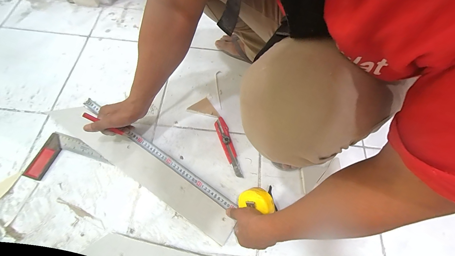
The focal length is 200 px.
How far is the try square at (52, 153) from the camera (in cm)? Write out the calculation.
Opposite edges: (22, 175), (103, 156)
Physical size across the line of sight ≈ 21.0 cm
Apparent size = √((103 - 22)² + (175 - 156)²) = 83 px
Distance = focal length · physical size / apparent size = 200 · 21.0 / 83 = 50.6 cm
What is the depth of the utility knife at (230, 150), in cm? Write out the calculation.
Opposite edges: (217, 118), (240, 177)
Physical size across the line of sight ≈ 17.4 cm
Apparent size = √((240 - 217)² + (177 - 118)²) = 63 px
Distance = focal length · physical size / apparent size = 200 · 17.4 / 63 = 55.2 cm
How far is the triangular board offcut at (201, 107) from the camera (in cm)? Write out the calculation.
Opposite edges: (186, 108), (220, 116)
Physical size across the line of sight ≈ 9.9 cm
Apparent size = √((220 - 186)² + (116 - 108)²) = 35 px
Distance = focal length · physical size / apparent size = 200 · 9.9 / 35 = 56.6 cm
